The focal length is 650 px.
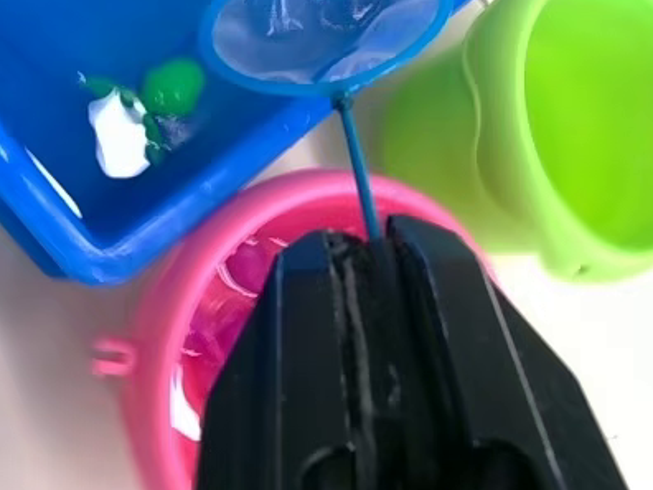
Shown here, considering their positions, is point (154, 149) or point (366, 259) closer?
point (366, 259)

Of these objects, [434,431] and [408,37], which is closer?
[434,431]

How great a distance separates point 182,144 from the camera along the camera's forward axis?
0.712ft

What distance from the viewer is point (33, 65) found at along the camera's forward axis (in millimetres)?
206

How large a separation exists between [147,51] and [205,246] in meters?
0.091

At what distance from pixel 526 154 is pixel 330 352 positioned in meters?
0.161

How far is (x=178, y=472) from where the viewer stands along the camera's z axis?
0.167 metres

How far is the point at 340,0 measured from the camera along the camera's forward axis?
0.195m

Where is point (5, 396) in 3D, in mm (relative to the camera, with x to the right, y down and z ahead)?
(-100, 47, 200)

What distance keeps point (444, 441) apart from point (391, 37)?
5.64 inches

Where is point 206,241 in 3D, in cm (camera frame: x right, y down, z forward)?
(-3.2, -0.1, 17.3)

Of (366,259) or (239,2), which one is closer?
(366,259)

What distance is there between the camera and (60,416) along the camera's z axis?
206 mm

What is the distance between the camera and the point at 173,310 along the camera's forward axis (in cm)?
16.7

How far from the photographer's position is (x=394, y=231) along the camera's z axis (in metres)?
0.085

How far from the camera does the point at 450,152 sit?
23.1cm
